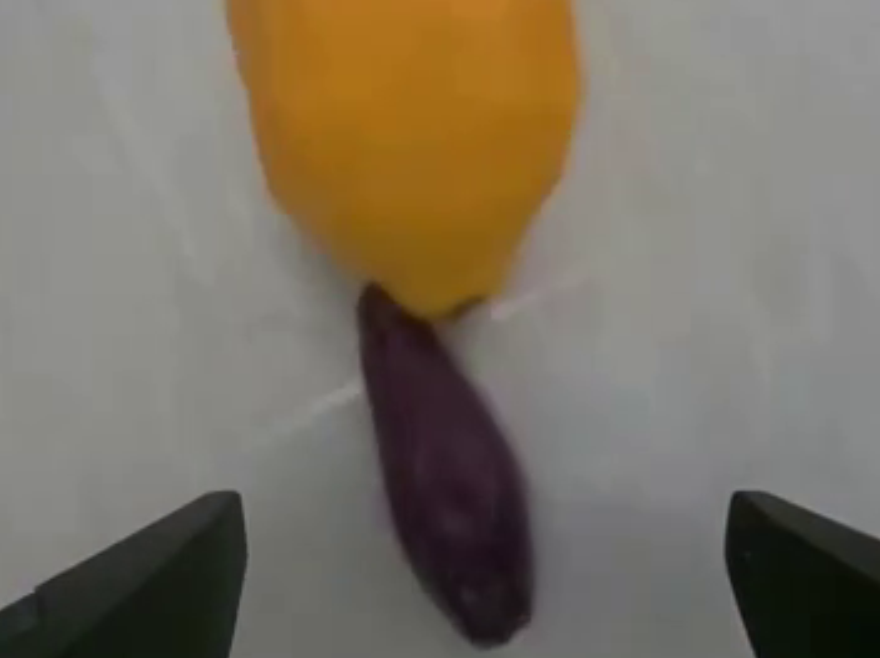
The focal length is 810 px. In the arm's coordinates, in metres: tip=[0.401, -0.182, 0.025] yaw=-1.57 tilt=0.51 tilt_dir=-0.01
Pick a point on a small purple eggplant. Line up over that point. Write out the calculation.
Small purple eggplant: pixel (449, 469)
Spot straight below the gripper: (485, 525)
Gap right in the picture: about -0.005 m
Gap up in the picture: about 0.008 m
Picture right, in the arm's axes = (cos(yaw), sin(yaw)) = (cos(-1.57), sin(-1.57)) = (0.001, -1.000)
Picture up, in the arm's axes = (-sin(yaw), cos(yaw)) = (1.000, 0.001)
Move = gap right * picture right + gap up * picture up = -0.005 * (0.001, -1.000) + 0.008 * (1.000, 0.001) = (0.008, 0.005) m
Goal = tip + move = (0.401, -0.182) + (0.008, 0.005) = (0.409, -0.177) m
Length of the move = sqrt(0.008^2 + 0.005^2) = 0.009 m
Lined up before the move (within 0.02 m)? 0.009 < 0.02, so yes
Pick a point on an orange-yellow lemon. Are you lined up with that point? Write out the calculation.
Orange-yellow lemon: pixel (407, 110)
Spot straight below the gripper: (485, 525)
Gap right in the picture: about -0.012 m
Gap up in the picture: about 0.050 m
Picture right, in the arm's axes = (cos(yaw), sin(yaw)) = (cos(-1.57), sin(-1.57)) = (0.001, -1.000)
Picture up, in the arm's axes = (-sin(yaw), cos(yaw)) = (1.000, 0.001)
Move = gap right * picture right + gap up * picture up = -0.012 * (0.001, -1.000) + 0.050 * (1.000, 0.001) = (0.050, 0.012) m
Goal = tip + move = (0.401, -0.182) + (0.050, 0.012) = (0.451, -0.170) m
Length of the move = sqrt(0.050^2 + 0.012^2) = 0.051 m
Lined up (within 0.02 m)? 0.051 >= 0.02, so no
